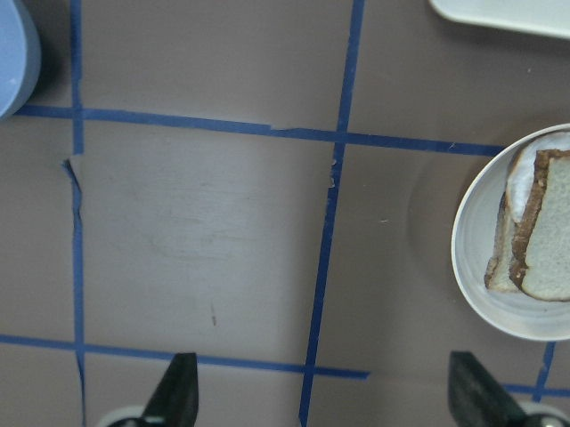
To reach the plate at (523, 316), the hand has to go right.
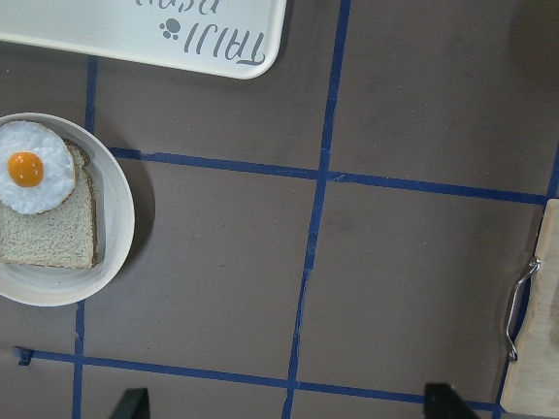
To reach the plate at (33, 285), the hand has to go left.
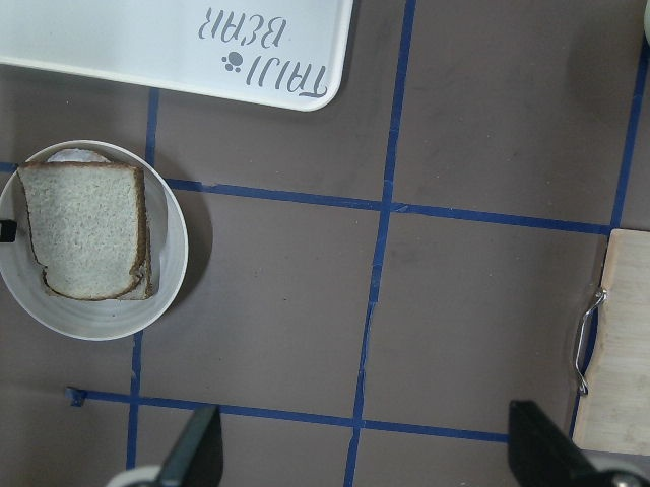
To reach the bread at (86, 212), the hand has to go left.
